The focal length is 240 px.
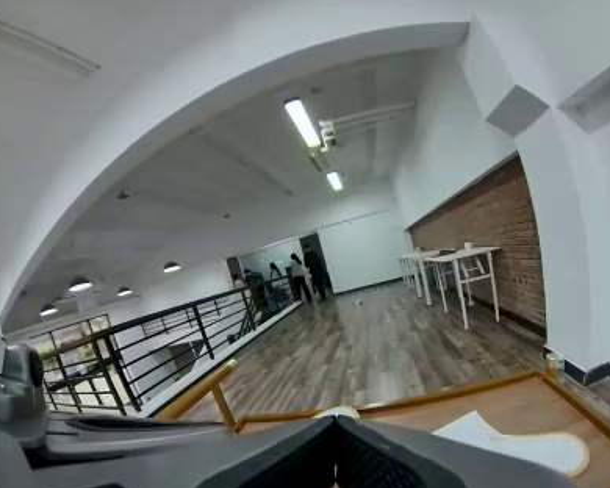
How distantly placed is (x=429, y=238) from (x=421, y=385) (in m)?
3.45

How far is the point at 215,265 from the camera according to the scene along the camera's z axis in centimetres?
546.9

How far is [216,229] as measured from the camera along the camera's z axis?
5.67m

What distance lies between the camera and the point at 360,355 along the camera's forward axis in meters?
2.11

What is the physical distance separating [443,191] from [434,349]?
204.0cm

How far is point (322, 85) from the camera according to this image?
2.77 meters

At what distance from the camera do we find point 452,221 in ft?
9.66

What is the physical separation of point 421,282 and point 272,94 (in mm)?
3890

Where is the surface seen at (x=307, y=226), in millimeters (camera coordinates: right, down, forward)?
(49, -412, 5504)

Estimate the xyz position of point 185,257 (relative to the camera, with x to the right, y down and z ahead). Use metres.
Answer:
(-2.944, 0.233, 5.678)

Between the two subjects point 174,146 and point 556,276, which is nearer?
point 556,276

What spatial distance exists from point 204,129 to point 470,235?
361.4 centimetres

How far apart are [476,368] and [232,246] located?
5270mm

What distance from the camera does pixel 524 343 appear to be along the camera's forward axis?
1.26 metres

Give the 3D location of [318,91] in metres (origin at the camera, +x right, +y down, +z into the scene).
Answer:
(0.122, -1.925, 2.878)

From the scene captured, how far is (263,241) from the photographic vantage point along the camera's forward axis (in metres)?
5.53

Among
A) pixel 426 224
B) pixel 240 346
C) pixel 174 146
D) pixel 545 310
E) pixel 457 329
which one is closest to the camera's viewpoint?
pixel 545 310

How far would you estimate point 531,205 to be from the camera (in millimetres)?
1329

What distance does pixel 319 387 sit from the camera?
1.71 meters

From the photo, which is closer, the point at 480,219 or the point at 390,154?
the point at 480,219

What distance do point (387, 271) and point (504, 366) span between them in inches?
163.43

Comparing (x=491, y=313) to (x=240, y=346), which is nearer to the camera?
(x=491, y=313)

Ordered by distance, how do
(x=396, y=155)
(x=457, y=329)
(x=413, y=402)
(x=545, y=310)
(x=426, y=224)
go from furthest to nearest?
(x=396, y=155)
(x=426, y=224)
(x=457, y=329)
(x=545, y=310)
(x=413, y=402)
